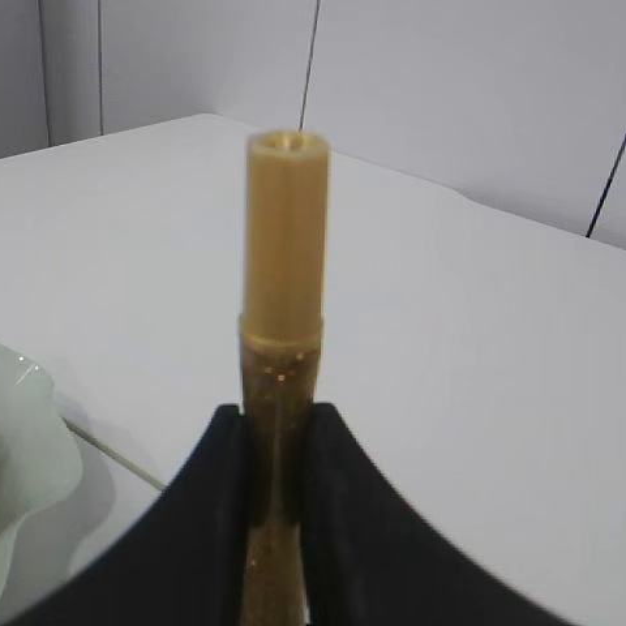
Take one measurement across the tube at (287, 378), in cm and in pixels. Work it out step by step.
True size ≈ 1.2 cm
Endpoints: (242, 377), (316, 379)
Size in the image = √((316 − 242)² + (379 − 377)²) = 74 px
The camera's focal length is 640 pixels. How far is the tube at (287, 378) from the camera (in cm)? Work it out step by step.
Distance from the camera = focal length × true size ÷ size in the image = 640 × 1.2 ÷ 74 = 10.4 cm
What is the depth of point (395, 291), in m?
0.557
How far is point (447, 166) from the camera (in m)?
0.807
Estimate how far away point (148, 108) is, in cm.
108.5
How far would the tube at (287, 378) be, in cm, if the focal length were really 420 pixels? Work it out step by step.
Distance from the camera = focal length × true size ÷ size in the image = 420 × 1.2 ÷ 74 = 6.8 cm
